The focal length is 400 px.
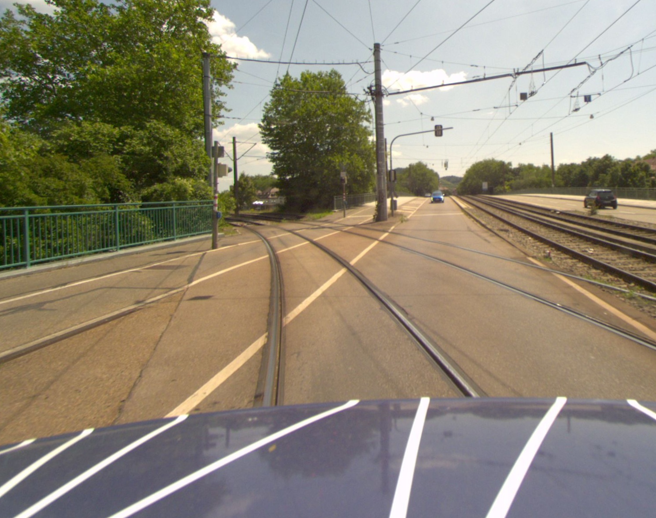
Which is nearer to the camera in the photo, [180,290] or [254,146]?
[180,290]

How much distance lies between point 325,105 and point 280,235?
72.2ft

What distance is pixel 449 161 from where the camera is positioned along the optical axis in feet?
231

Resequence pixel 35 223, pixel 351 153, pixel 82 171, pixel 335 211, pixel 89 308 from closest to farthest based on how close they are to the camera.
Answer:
pixel 89 308, pixel 35 223, pixel 82 171, pixel 335 211, pixel 351 153

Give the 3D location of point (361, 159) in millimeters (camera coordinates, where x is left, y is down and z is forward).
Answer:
(-3301, -9318, 37346)

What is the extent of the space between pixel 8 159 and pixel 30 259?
2.44 metres

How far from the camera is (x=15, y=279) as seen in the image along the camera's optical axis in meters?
10.2

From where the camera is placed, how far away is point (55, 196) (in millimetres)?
12264

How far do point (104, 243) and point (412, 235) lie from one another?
34.0 feet

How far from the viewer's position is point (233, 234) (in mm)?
20413

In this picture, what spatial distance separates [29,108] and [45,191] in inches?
510

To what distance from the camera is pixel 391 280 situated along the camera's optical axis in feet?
26.0

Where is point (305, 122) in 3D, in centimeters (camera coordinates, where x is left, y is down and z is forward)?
(191, -1270, 3787)

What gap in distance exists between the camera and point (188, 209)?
55.9 feet

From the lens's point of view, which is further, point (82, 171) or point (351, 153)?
point (351, 153)

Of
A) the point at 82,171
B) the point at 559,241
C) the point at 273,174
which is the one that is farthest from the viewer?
the point at 273,174

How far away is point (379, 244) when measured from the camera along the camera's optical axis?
1386 cm

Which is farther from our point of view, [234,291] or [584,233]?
[584,233]

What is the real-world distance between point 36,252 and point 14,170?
6.07ft

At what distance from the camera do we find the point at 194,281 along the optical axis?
929 cm

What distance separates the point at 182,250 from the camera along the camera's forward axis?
1481cm

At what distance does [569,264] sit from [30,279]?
11618 millimetres

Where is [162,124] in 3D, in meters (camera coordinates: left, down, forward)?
(7.54, -6.50, 20.93)
